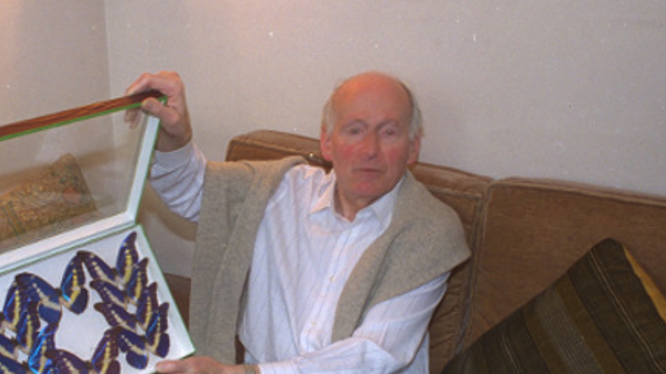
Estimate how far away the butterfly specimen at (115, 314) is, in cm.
157.0
